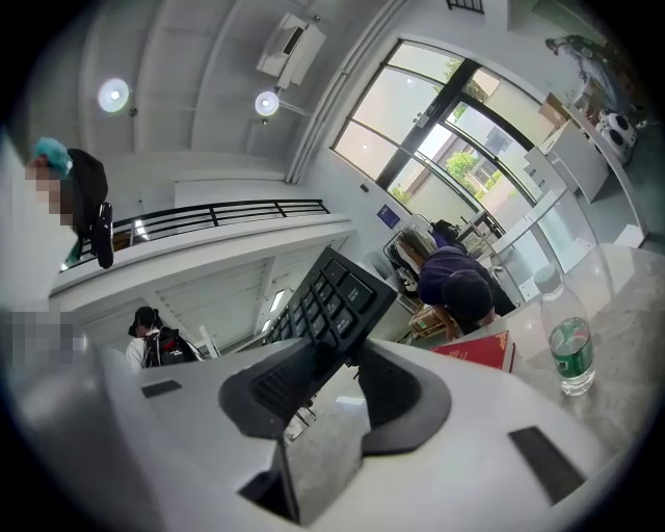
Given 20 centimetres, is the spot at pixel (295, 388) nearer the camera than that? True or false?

True.

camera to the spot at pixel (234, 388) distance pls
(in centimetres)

Maybe 4.6 centimetres.

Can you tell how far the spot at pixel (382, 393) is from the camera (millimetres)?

It's roughly 68 millimetres from the lens.

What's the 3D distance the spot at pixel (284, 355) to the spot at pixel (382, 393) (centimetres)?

Looks like 5.7 centimetres.

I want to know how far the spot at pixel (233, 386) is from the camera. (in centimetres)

It's roughly 4.6 centimetres from the lens.

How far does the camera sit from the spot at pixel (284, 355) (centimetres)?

Maybe 7.2 centimetres.

